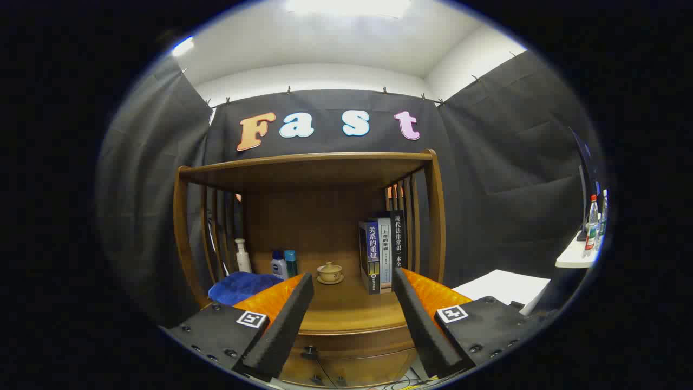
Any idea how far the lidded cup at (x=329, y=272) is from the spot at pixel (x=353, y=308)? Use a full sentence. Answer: A straight line from the lidded cup at (x=329, y=272) to the spot at pixel (x=353, y=308) would be 19.4 centimetres long.
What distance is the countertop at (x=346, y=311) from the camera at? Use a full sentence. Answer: In camera coordinates, the countertop at (x=346, y=311) has a depth of 37.6 centimetres.
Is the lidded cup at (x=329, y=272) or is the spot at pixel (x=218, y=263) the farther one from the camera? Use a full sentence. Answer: Comparing how far the lidded cup at (x=329, y=272) and the spot at pixel (x=218, y=263) are from the camera, the farther is the lidded cup at (x=329, y=272).
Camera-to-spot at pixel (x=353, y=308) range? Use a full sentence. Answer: Looking through the camera, the spot at pixel (x=353, y=308) is about 39.1 centimetres away.
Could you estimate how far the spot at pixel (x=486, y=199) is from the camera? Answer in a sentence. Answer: The distance from the camera to the spot at pixel (x=486, y=199) comes out to 98.5 centimetres.
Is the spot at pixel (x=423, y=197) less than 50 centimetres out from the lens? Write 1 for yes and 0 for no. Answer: 0
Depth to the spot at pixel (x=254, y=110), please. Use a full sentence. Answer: The spot at pixel (x=254, y=110) lies at roughly 104.8 centimetres from the camera.
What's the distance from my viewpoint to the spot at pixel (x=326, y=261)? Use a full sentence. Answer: From the lens, the spot at pixel (x=326, y=261) is about 66.2 centimetres away.
